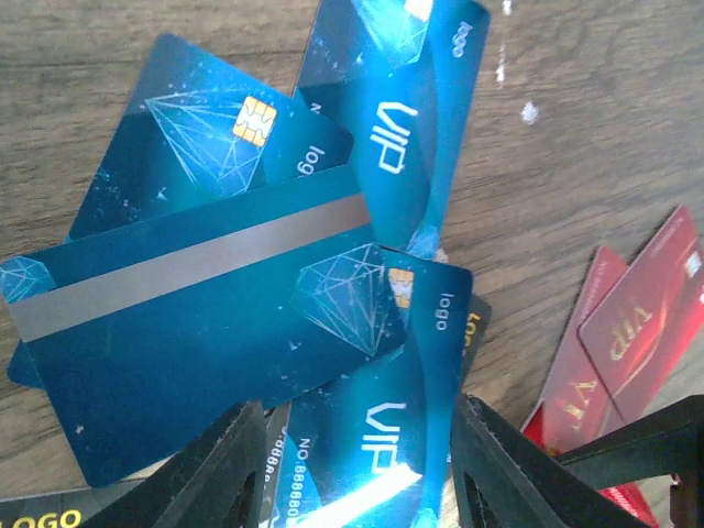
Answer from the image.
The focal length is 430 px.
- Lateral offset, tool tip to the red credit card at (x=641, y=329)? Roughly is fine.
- Around 12 cm to the right.
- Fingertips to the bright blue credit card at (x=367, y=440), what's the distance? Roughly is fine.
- It measures 3 cm.
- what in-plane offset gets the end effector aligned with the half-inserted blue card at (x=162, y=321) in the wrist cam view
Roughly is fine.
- Go 5 cm to the left and 2 cm up.
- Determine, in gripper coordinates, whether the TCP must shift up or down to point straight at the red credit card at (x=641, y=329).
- In the gripper's own frame, the vertical direction toward the red credit card at (x=641, y=329) is down.
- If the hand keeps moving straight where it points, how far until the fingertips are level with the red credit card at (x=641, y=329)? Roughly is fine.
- It's 8 cm.
